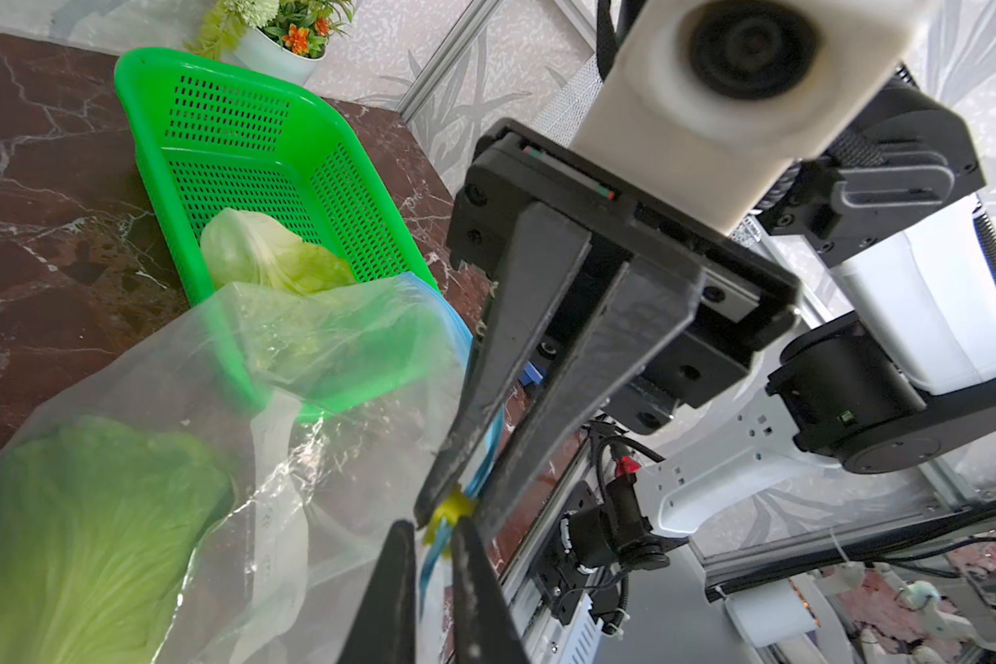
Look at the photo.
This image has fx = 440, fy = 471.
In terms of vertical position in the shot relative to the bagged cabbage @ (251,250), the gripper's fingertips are further down.
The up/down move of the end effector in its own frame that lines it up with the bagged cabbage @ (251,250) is 5.6 cm down.
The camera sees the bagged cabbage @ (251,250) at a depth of 38.5 cm.
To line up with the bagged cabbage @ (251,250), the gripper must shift left.
